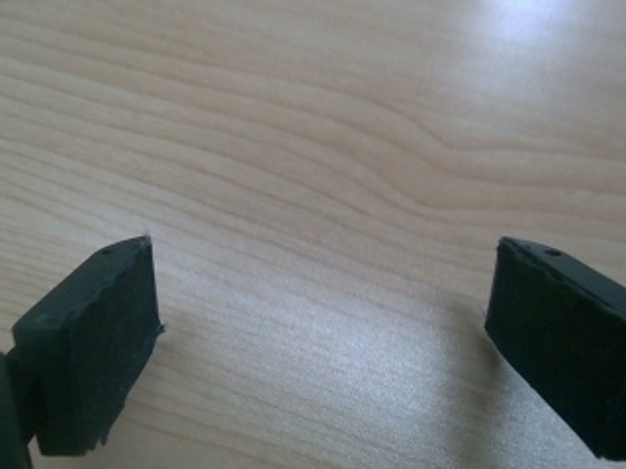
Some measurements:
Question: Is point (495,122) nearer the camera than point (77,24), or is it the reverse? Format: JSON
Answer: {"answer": "point (495,122)"}

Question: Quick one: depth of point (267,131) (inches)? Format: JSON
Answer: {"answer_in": 5.6}

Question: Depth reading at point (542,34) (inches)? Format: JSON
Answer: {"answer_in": 6.8}

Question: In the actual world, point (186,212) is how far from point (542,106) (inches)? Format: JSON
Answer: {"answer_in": 4.9}

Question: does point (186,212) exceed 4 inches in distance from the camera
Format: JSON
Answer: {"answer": true}

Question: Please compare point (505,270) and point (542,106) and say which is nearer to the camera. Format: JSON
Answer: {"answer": "point (505,270)"}

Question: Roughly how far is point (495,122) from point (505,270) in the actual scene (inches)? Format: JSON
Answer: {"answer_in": 3.1}

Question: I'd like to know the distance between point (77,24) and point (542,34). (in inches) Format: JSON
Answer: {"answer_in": 7.4}

